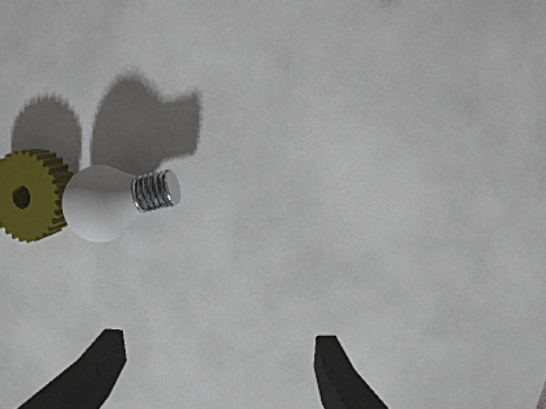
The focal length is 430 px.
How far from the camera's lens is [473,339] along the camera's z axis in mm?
204

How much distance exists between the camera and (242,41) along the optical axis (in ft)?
0.629

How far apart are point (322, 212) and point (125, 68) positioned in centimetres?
12.0

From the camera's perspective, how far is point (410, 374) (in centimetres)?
21.0

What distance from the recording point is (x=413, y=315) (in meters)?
0.205

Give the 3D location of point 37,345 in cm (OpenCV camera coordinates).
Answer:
(-14.5, 8.8, 23.0)

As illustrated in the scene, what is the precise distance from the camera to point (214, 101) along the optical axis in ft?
0.648

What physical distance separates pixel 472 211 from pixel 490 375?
9.6cm

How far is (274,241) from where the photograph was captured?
0.205 m

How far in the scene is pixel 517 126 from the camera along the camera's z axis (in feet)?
0.609

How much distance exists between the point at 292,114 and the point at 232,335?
0.376 ft

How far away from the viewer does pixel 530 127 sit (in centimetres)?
18.5

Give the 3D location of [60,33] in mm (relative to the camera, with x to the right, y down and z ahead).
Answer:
(-112, -91, 199)

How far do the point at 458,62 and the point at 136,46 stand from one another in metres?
0.156
